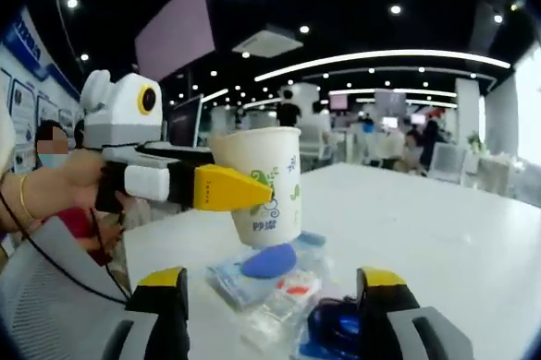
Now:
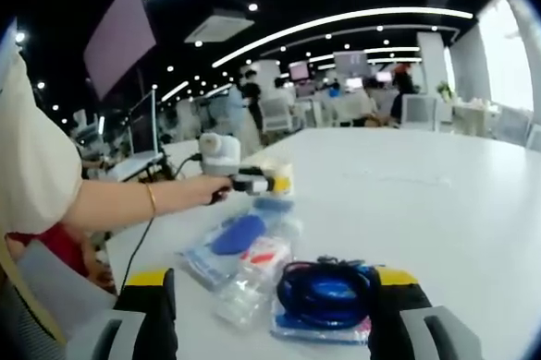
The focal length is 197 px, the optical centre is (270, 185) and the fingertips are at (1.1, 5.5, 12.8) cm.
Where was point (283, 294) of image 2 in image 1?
[313, 326]
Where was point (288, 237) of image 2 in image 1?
[319, 273]
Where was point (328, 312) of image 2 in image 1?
[351, 347]
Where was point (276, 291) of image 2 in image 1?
[307, 323]
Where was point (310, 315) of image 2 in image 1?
[338, 349]
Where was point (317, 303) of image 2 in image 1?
[343, 338]
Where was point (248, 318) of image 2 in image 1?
[272, 342]
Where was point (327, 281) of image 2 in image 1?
[351, 318]
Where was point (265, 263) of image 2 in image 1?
[299, 295]
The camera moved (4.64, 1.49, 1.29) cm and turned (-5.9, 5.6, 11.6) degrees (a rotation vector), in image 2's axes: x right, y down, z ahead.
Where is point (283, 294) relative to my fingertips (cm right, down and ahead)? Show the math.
Same point in image 1: (313, 326)
Lens distortion: too large to triangulate
Depth ≈ 18.7 cm
Right of the camera ≈ 1.4 cm
Down from the camera ≈ 11.6 cm
Offset = (right, down, depth) - fingertips = (1.4, 11.6, 18.7) - (1.1, 5.5, 12.8) = (0.3, 6.1, 5.9) cm
Is that point where the fingertips would close? no
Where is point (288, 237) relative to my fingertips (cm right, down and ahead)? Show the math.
Same point in image 1: (319, 273)
Lens distortion: too large to triangulate
Depth ≈ 28.8 cm
Right of the camera ≈ 2.6 cm
Down from the camera ≈ 7.8 cm
Offset = (right, down, depth) - fingertips = (2.6, 7.8, 28.8) - (1.1, 5.5, 12.8) = (1.5, 2.3, 16.0) cm
Is that point where the fingertips would close? no
